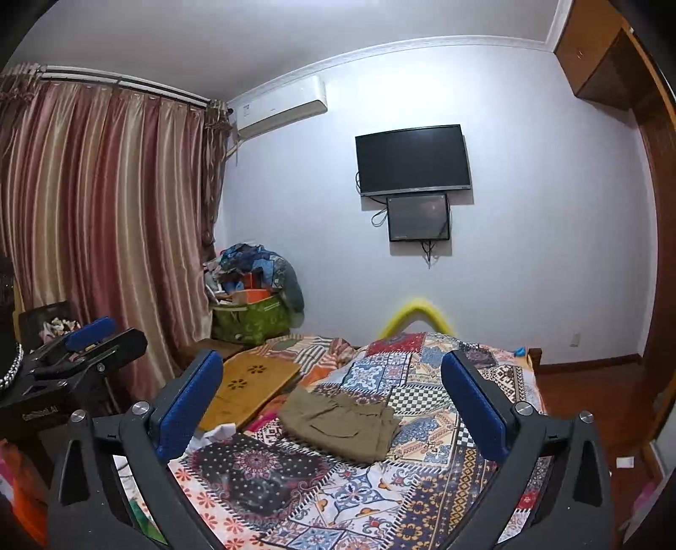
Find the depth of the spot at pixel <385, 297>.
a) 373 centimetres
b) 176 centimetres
b
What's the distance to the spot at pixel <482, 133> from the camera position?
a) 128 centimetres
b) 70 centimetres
a
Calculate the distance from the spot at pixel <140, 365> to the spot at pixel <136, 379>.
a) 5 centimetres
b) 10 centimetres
b
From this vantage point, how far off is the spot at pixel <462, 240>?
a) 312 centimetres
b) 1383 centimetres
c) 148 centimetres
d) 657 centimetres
c
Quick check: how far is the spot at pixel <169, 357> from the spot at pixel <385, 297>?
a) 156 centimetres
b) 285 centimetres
a
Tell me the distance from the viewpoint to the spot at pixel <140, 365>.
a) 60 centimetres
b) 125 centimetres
b
